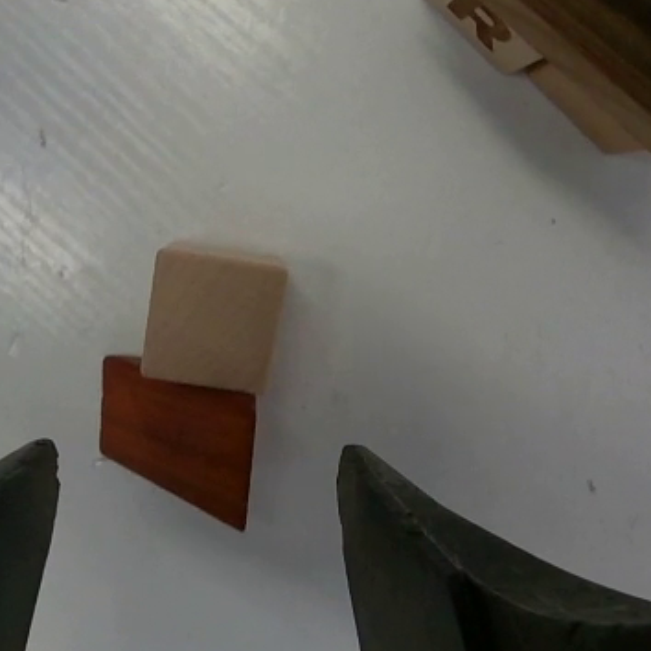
- Does the right half of the photo contain less or more of the reddish-brown block at <182, 436> than the left half?
- Less
- Seen through the front of a slide of this image, which side holds the light tan block at <216, 304>, right or left?
- Left
- Is the light tan block at <216, 304> closer to the image's left edge than to its right edge?
- Yes
